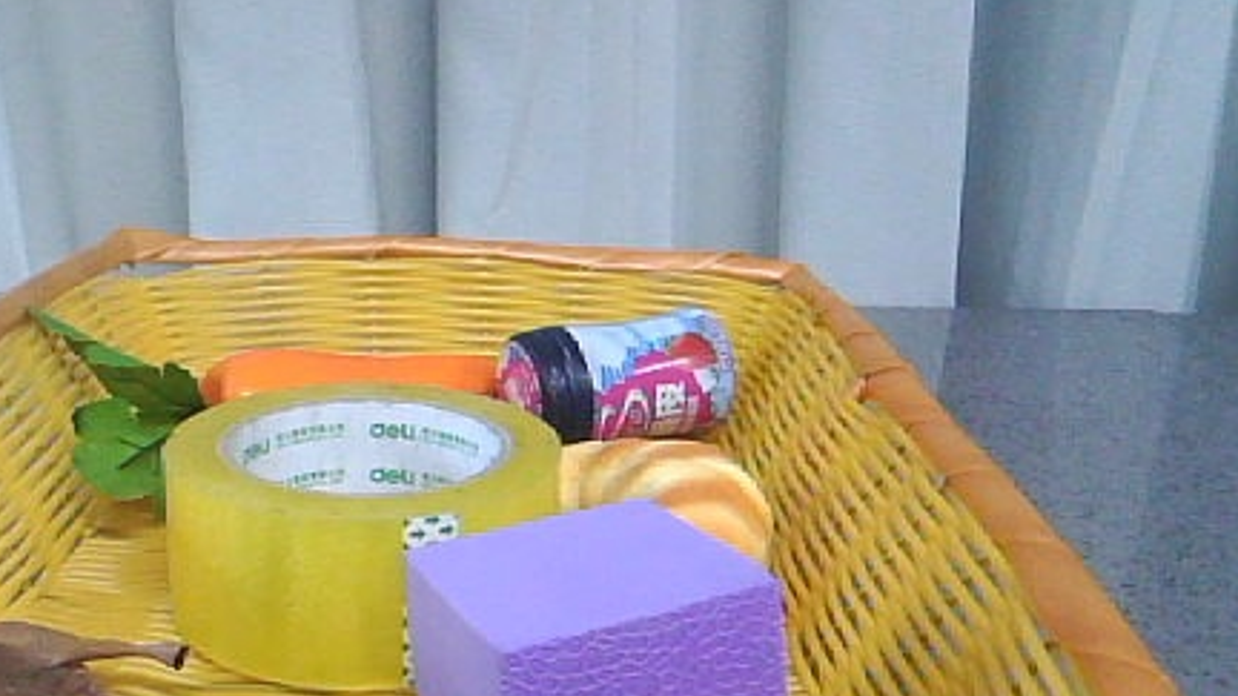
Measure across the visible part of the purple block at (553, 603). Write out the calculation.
Real size ≈ 7.5 cm
Edge pixels: (409, 598), (784, 611)
Size in the image = √((784 - 409)² + (611 - 598)²) = 375 px
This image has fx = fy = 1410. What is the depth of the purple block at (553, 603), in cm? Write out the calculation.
Depth = focal length · real size / size in the image = 1410 · 7.5 / 375 = 28.2 cm
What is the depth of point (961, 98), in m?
0.70
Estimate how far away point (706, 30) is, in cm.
70.4
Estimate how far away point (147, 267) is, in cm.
55.4
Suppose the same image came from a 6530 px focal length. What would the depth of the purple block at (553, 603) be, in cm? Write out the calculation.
Depth = focal length · real size / size in the image = 6530 · 7.5 / 375 = 130.6 cm
